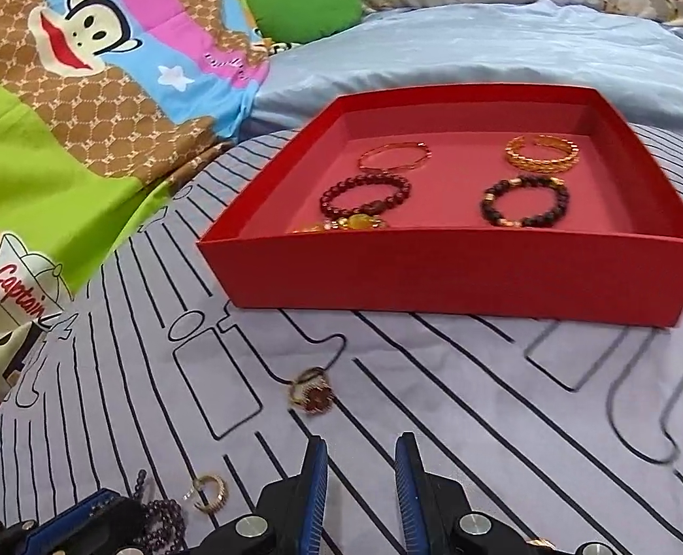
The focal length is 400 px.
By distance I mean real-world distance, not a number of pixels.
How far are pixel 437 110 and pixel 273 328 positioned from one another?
0.256m

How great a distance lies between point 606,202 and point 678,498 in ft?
0.637

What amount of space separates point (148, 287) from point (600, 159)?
0.368 metres

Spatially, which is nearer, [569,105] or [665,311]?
[665,311]

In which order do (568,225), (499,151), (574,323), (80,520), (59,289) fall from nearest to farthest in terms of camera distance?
(80,520) → (574,323) → (568,225) → (499,151) → (59,289)

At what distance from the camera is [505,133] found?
33.0cm

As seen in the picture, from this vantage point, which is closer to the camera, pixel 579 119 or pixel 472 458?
pixel 472 458

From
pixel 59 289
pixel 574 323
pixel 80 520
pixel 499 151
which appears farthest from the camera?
pixel 59 289

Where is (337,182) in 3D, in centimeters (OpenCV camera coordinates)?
(-0.4, -7.7, 32.4)

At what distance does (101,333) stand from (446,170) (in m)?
0.287

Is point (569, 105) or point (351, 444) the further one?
point (569, 105)

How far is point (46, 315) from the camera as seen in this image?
360 millimetres

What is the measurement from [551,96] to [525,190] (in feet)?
0.409

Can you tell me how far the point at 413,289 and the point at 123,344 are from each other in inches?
7.71

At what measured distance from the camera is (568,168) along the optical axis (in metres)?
0.265

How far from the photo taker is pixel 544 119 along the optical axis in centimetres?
31.2

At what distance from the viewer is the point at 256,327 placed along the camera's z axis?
0.719 ft

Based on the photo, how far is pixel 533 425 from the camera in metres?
0.135

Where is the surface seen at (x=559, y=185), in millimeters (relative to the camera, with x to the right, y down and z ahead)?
(144, -67, 241)

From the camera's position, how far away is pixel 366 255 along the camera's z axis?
0.576 ft

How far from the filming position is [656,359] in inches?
5.37

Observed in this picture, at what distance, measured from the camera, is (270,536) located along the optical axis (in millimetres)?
68

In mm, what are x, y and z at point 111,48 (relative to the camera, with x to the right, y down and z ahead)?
(-352, -374, 481)
